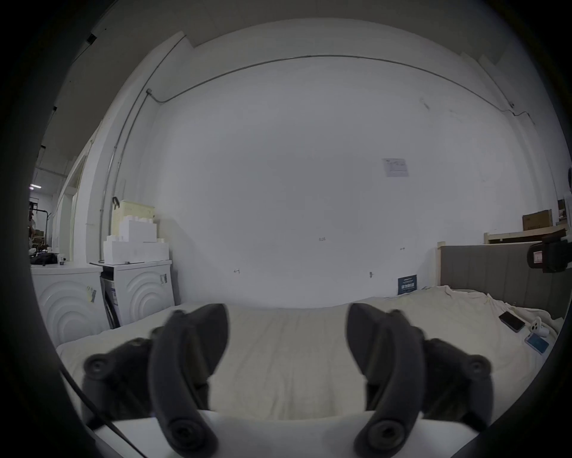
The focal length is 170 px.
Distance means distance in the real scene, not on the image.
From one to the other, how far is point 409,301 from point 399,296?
14.2 centimetres

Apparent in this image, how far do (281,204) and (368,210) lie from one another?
637 mm

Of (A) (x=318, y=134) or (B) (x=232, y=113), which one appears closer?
(A) (x=318, y=134)

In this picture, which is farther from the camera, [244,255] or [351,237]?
[244,255]

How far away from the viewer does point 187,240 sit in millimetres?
1319

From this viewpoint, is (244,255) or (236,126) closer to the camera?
(244,255)

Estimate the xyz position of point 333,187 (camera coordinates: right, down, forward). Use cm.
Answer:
(34.1, -30.8, 117.0)

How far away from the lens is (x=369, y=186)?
3.716 ft

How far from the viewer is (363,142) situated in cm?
116.0

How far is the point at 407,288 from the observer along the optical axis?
3.334ft

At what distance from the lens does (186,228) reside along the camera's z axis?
52.44 inches

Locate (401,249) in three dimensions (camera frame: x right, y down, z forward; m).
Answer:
(0.853, 0.147, 1.058)

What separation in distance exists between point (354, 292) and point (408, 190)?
891 mm

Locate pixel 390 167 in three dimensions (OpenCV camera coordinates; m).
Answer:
(0.819, -0.491, 1.116)

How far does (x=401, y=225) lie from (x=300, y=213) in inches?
30.55

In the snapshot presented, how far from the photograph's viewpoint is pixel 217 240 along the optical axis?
4.170 ft

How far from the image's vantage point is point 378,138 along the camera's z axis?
1143 millimetres

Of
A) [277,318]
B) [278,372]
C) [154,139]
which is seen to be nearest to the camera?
[278,372]

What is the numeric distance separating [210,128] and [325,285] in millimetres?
1769

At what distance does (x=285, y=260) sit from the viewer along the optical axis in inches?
46.25

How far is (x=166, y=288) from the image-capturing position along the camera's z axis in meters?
1.093

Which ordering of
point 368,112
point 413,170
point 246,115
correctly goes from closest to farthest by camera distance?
point 413,170, point 368,112, point 246,115

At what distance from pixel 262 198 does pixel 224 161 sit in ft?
1.675
